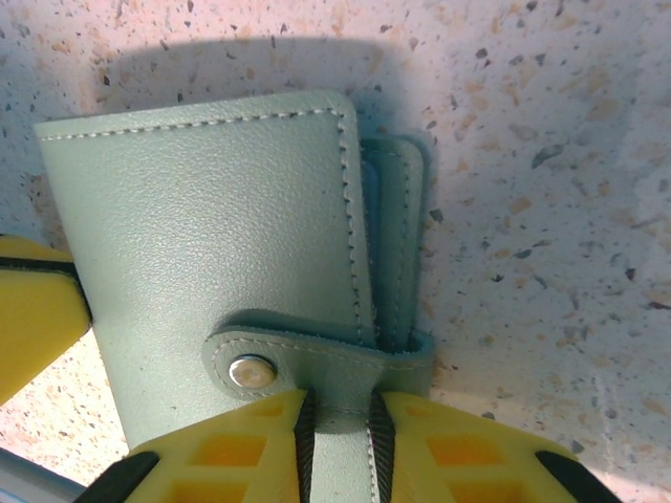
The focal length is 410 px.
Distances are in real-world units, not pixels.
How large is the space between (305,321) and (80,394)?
123 millimetres

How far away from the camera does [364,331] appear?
85 millimetres

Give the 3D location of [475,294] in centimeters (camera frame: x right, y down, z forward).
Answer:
(2.8, 0.8, 8.3)

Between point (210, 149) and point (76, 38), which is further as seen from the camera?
point (76, 38)

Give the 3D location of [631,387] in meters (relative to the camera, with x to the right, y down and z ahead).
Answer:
(0.056, 0.025, 0.078)

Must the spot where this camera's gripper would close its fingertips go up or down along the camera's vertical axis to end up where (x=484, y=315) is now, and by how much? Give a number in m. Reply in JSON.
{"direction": "up", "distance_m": 0.022}

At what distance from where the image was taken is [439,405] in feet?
0.257

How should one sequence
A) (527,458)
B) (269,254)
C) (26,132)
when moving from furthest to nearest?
(26,132) > (269,254) > (527,458)

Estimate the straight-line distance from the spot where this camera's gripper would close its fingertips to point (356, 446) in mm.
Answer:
12

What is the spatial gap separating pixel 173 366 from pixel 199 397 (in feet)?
0.033

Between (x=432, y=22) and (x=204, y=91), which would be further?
(x=204, y=91)

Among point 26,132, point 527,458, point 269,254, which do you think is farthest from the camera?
point 26,132

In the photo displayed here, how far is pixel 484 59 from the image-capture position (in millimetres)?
67

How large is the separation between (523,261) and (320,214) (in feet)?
0.128

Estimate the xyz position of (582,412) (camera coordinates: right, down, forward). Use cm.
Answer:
(5.0, 3.2, 8.3)

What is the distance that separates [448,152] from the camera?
7.5cm

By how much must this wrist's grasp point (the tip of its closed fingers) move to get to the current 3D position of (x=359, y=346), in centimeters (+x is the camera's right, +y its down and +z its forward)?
(0.3, -1.6, -0.7)

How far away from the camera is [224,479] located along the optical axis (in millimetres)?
57

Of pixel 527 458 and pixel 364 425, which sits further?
pixel 364 425

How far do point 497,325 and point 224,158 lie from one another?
0.206 ft

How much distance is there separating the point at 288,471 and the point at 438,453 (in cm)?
2.5

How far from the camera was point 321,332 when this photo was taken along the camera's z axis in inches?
3.38

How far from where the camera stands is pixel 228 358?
9.0 centimetres

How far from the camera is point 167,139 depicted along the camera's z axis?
0.077m

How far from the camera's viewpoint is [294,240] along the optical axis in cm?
7.9

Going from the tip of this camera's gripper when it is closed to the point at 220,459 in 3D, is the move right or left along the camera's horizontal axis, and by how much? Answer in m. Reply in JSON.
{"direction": "left", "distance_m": 0.022}

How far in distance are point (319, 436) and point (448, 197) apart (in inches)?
2.49
